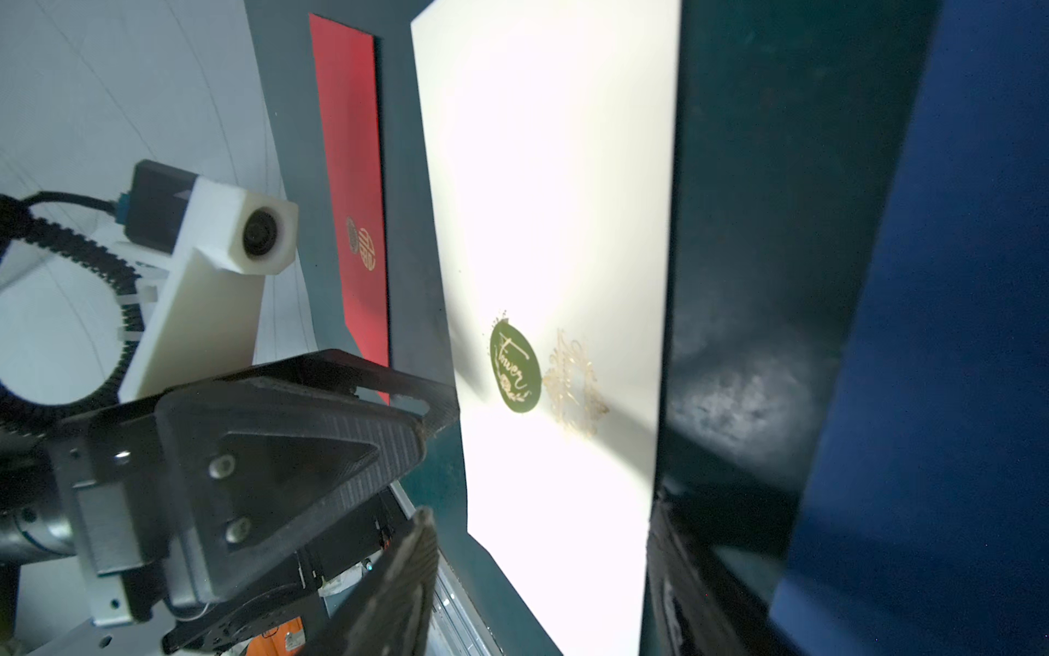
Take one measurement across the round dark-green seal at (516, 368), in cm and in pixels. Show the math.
True size ≈ 3.1 cm
Edge pixels: (503, 320), (528, 410)
Size in the image = √((528 − 503)² + (410 − 320)²) = 93 px
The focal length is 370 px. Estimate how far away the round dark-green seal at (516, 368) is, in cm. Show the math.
Distance from the camera = focal length × true size / size in the image = 370 × 3.1 / 93 = 12.3 cm
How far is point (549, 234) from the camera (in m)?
0.103
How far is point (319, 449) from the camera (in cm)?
13.1
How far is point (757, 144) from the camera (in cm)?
6.1
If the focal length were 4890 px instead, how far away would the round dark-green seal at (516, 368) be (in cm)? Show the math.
Distance from the camera = focal length × true size / size in the image = 4890 × 3.1 / 93 = 163.0 cm
